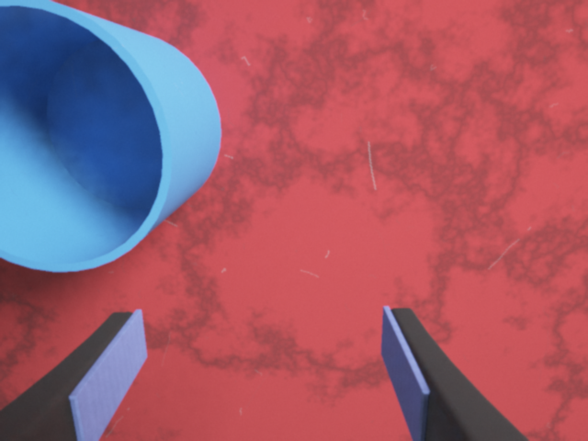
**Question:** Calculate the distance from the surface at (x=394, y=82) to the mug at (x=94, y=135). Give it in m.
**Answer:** Roughly 0.152 m.

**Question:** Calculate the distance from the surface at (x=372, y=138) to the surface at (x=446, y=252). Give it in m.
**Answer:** Roughly 0.075 m.

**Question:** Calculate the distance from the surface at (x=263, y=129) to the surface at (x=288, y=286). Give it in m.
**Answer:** Roughly 0.089 m.

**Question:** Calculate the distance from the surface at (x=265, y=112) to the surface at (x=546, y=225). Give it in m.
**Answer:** Roughly 0.159 m.

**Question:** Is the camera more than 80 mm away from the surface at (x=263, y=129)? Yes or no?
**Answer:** Yes.

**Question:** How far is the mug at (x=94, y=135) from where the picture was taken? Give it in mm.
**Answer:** Roughly 207 mm.

